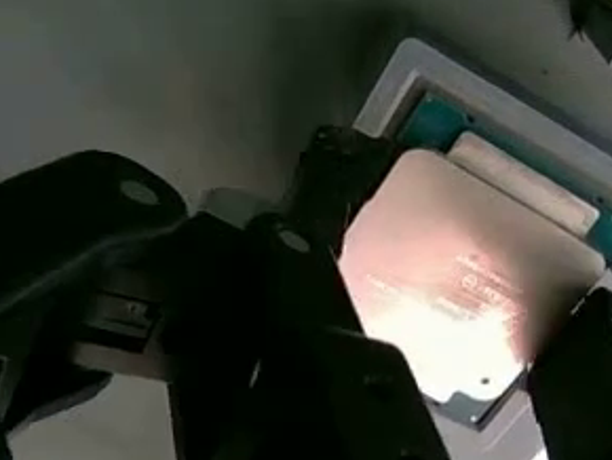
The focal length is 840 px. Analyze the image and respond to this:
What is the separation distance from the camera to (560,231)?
5.55 inches

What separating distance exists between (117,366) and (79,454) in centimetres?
10.3

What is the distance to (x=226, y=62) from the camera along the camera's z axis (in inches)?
5.90

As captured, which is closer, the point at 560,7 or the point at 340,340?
the point at 340,340

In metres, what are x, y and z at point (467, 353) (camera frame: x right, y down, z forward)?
(0.030, 0.023, 0.150)

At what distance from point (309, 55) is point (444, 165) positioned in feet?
0.100

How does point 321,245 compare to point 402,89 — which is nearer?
point 321,245

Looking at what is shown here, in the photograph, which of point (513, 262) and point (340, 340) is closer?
point (340, 340)

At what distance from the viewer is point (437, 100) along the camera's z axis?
0.447 feet

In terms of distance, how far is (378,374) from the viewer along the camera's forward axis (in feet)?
0.287

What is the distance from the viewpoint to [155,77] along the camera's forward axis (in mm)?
153

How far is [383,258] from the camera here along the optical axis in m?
0.143

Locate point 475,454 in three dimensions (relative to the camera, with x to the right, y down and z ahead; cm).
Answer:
(3.8, 5.0, 18.0)

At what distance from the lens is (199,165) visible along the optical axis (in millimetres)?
159

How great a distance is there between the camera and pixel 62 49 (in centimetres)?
15.3

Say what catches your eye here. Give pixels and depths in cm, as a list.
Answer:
- cpu [459,296]: 14.5 cm

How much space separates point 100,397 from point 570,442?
0.105m

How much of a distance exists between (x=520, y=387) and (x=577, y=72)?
0.059 metres
